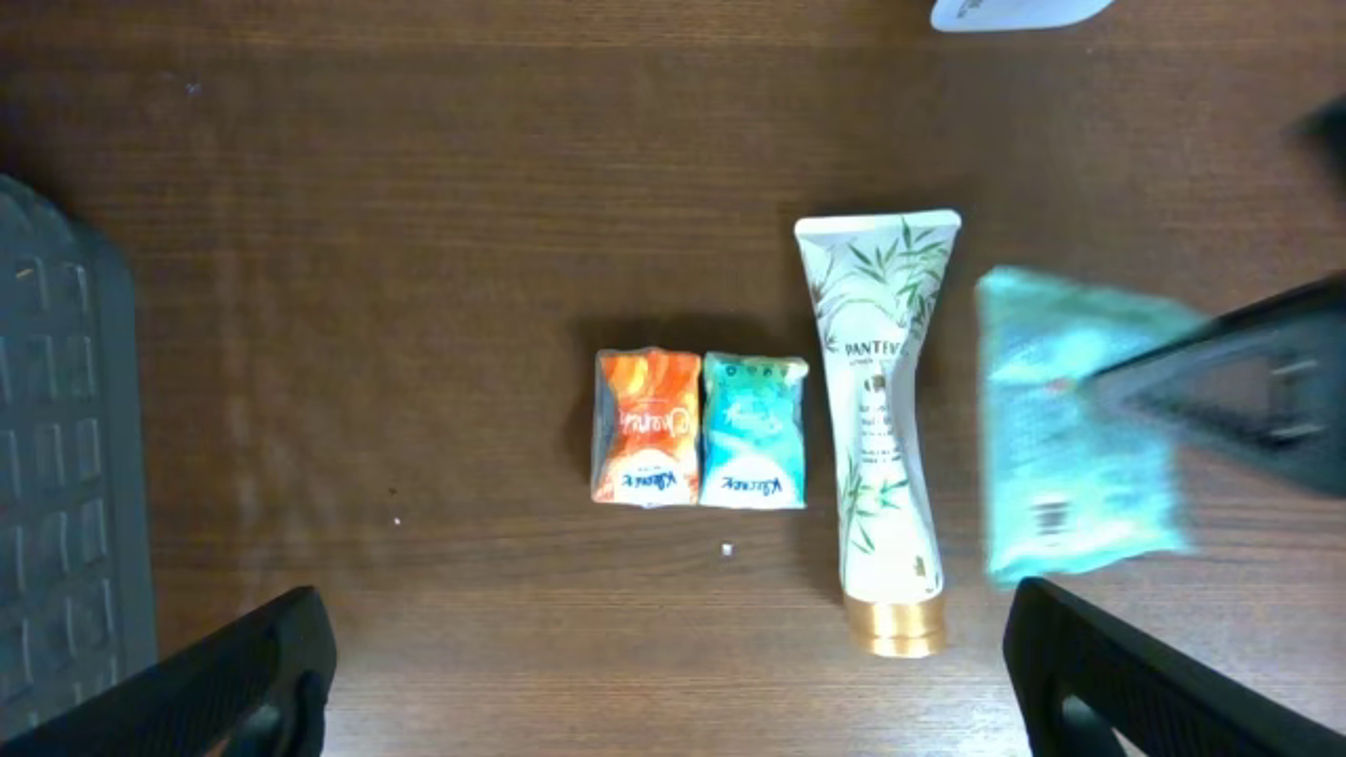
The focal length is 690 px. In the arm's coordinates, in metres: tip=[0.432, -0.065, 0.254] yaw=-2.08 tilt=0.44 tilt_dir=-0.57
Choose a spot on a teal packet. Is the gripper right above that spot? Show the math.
Teal packet: at (753, 385)
Spot straight below the gripper: (660, 441)
Error right in the image ~ 0.044 m
Error up in the image ~ 0.027 m
Image right, in the arm's axes = (cos(yaw), sin(yaw)) = (cos(-2.08), sin(-2.08)) = (-0.487, -0.873)
Image up, in the arm's axes = (-sin(yaw), cos(yaw)) = (0.873, -0.487)
Move = error right * image right + error up * image up = 0.044 * (-0.487, -0.873) + 0.027 * (0.873, -0.487) = (0.002, -0.052) m
New position = tip + move = (0.432, -0.065) + (0.002, -0.052) = (0.434, -0.117) m
Length of the move = sqrt(0.002**2 + (-0.052)**2) = 0.052 m
Lined up (within 0.02 m)? 0.052 >= 0.02, so no
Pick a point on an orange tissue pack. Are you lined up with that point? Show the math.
Orange tissue pack: at (646, 400)
Spot straight below the gripper: (660, 441)
Error right in the image ~ -0.006 m
Error up in the image ~ 0.019 m
Image right, in the arm's axes = (cos(yaw), sin(yaw)) = (cos(-2.08), sin(-2.08)) = (-0.487, -0.873)
Image up, in the arm's axes = (-sin(yaw), cos(yaw)) = (0.873, -0.487)
Move = error right * image right + error up * image up = -0.006 * (-0.487, -0.873) + 0.019 * (0.873, -0.487) = (0.020, -0.004) m
New position = tip + move = (0.432, -0.065) + (0.020, -0.004) = (0.452, -0.069) m
Length of the move = sqrt(0.020**2 + (-0.004)**2) = 0.02040 m
Lined up (within 0.02 m)? 0.02040 >= 0.02, so no
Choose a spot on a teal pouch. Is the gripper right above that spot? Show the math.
Teal pouch: at (1082, 490)
Spot straight below the gripper: (660, 441)
Error right in the image ~ 0.203 m
Error up in the image ~ -0.022 m
Image right, in the arm's axes = (cos(yaw), sin(yaw)) = (cos(-2.08), sin(-2.08)) = (-0.487, -0.873)
Image up, in the arm's axes = (-sin(yaw), cos(yaw)) = (0.873, -0.487)
Move = error right * image right + error up * image up = 0.203 * (-0.487, -0.873) + (-0.022) * (0.873, -0.487) = (-0.118, -0.167) m
New position = tip + move = (0.432, -0.065) + (-0.118, -0.167) = (0.314, -0.232) m
Length of the move = sqrt((-0.118)**2 + (-0.167)**2) = 0.204 m
Lined up (within 0.02 m)? 0.204 >= 0.02, so no
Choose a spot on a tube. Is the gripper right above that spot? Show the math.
Tube: at (875, 255)
Spot straight below the gripper: (660, 441)
Error right in the image ~ 0.101 m
Error up in the image ~ 0.090 m
Image right, in the arm's axes = (cos(yaw), sin(yaw)) = (cos(-2.08), sin(-2.08)) = (-0.487, -0.873)
Image up, in the arm's axes = (-sin(yaw), cos(yaw)) = (0.873, -0.487)
Move = error right * image right + error up * image up = 0.101 * (-0.487, -0.873) + 0.090 * (0.873, -0.487) = (0.029, -0.132) m
New position = tip + move = (0.432, -0.065) + (0.029, -0.132) = (0.461, -0.197) m
Length of the move = sqrt(0.029**2 + (-0.132)**2) = 0.135 m
Lined up (within 0.02 m)? 0.135 >= 0.02, so no
